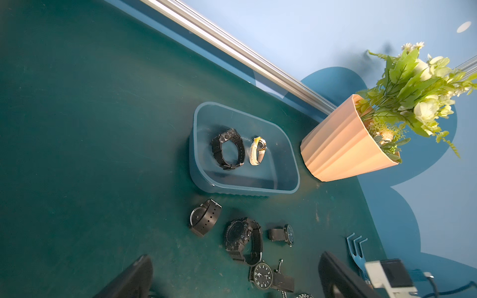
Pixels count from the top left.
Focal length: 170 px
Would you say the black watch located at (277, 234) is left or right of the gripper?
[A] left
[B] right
B
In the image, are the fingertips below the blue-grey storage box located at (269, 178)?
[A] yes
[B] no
A
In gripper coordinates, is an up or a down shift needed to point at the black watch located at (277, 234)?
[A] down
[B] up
A
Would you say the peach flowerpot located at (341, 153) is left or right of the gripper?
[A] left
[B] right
B
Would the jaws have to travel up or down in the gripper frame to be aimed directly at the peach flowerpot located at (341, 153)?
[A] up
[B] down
B
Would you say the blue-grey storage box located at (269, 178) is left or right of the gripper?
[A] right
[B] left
A
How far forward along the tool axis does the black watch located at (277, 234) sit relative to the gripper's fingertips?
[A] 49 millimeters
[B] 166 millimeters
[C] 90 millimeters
B
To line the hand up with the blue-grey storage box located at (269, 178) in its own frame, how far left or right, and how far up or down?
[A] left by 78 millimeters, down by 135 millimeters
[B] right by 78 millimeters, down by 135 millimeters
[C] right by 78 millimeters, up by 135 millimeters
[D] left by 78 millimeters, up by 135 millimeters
B
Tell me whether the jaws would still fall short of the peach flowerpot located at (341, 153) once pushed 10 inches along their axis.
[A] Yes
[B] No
A
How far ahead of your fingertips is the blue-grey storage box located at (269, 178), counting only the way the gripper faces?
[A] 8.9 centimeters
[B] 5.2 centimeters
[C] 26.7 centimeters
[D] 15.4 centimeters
C
